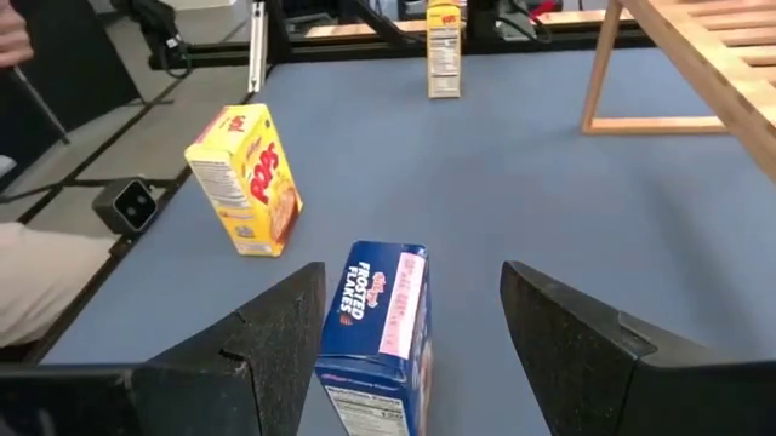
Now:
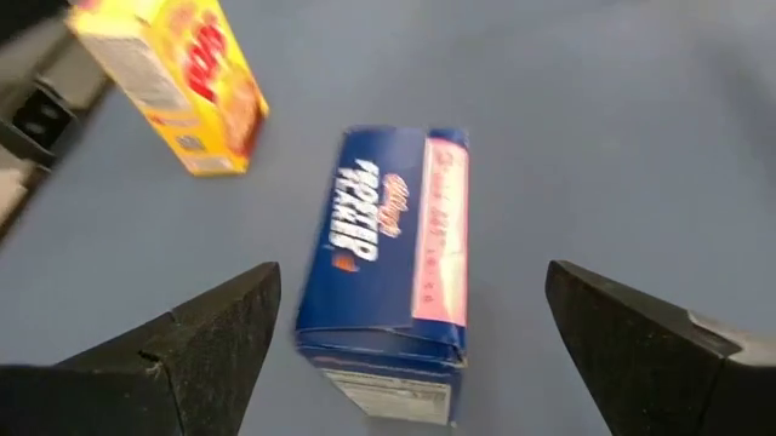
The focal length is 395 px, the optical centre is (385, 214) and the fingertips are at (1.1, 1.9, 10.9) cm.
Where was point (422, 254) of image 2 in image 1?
[388, 318]
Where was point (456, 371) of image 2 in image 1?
[401, 385]
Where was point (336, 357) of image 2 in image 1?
[334, 375]
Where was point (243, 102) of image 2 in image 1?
[285, 202]
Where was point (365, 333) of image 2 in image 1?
[352, 360]
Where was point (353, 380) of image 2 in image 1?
[344, 399]
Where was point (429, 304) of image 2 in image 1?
[389, 345]
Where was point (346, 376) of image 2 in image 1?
[340, 393]
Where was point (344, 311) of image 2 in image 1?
[342, 346]
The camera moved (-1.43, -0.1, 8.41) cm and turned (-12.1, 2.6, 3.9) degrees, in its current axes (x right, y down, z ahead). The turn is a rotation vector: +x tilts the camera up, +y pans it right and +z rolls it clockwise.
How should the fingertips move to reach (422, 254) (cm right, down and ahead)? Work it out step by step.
Same point in image 1: (388, 318)
Lens distortion: small
With the camera's turn undone = (388, 318) rotated by (12.1, -2.6, -3.9) degrees = (374, 233)
Disparity in x = 374 − 422 = -48 px
Pixels from centre = 374 − 385 = -11 px
Depth = (focal length × move right − pixels from centre × move ahead) / disparity = (395 × (-1.43) − (-11) × 8.41) / (-48) = (-564.85 − (-92.51)) / (-48) = -472.34 / (-48) = 9.8 cm
Right of the camera = (x − centre x) × depth / focal length = (422 − 385) × 9.8 / 395 = 0.9 cm
Down from the camera = (y − centre y) × depth / focal length = (254 − 214) × 9.8 / 395 = 1.0 cm
From the fingertips = (right, down, depth) − fingertips = (0.9, 1.0, 9.8) − (1.1, 1.9, 10.9) = (-0.2, -0.9, -1.1) cm
Is that point where the fingertips would close? maybe
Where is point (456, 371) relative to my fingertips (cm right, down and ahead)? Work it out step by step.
Same point in image 1: (401, 385)
Lens distortion: small
With the camera's turn undone = (401, 385) rotated by (12.1, -2.6, -3.9) degrees = (391, 292)
Disparity in y = 292 − 371 = -79 px
Pixels from centre = 292 − 214 = 78 px
Depth = (focal length × move down − pixels from centre × move ahead) / disparity = (395 × (-0.1) − 78 × 8.41) / (-79) = (-39.5 − 655.98) / (-79) = -695.48 / (-79) = 8.8 cm
Right of the camera = (x − centre x) × depth / focal length = (456 − 385) × 8.8 / 395 = 1.6 cm
Down from the camera = (y − centre y) × depth / focal length = (371 − 214) × 8.8 / 395 = 3.5 cm
From the fingertips = (right, down, depth) − fingertips = (1.6, 3.5, 8.8) − (1.1, 1.9, 10.9) = (0.5, 1.6, -2.1) cm
Is that point where the fingertips would close? maybe
